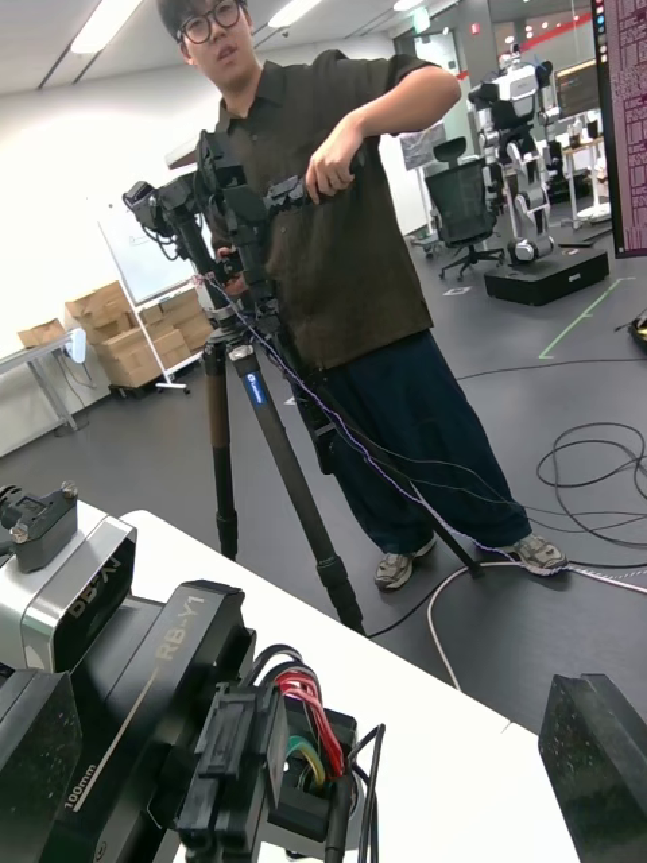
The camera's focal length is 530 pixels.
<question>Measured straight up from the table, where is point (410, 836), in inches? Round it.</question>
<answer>About 0 inches.</answer>
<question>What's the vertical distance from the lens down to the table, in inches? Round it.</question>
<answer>About 18 inches.</answer>
